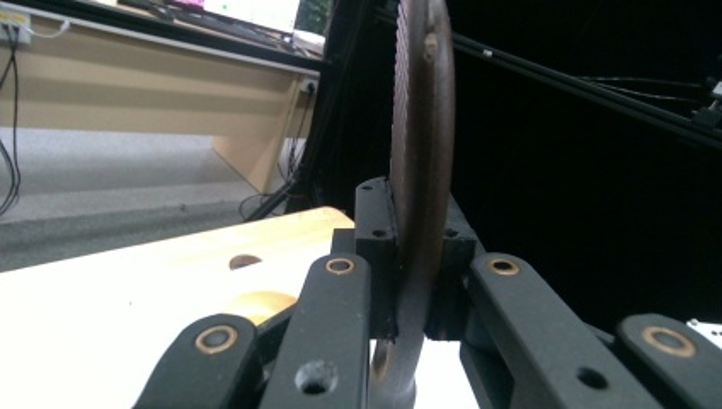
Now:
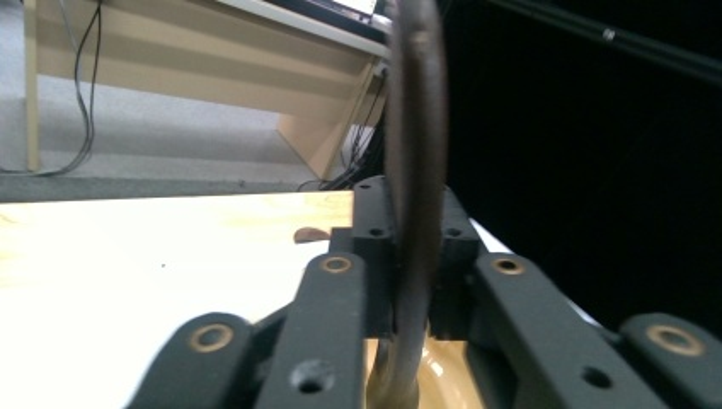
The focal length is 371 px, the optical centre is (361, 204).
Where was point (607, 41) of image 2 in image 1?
[487, 58]
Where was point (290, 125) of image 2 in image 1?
[225, 144]
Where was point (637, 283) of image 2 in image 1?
[533, 255]
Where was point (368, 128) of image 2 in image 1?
[301, 140]
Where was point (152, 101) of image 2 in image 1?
[77, 133]
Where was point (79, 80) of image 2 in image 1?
[1, 127]
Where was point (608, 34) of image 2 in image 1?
[487, 53]
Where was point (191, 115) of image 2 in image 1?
[121, 143]
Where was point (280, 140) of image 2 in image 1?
[217, 159]
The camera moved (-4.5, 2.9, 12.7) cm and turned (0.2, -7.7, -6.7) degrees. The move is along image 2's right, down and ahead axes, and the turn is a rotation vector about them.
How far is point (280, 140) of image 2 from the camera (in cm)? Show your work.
Same point in image 1: (217, 159)
Lens distortion: small
Without the rotation = (217, 159) rotated by (-0.2, 7.7, 6.7) degrees = (278, 149)
Disparity in y = 149 - 140 = 9 px, too small to triangulate
Depth by eye ≈ 211.4 cm
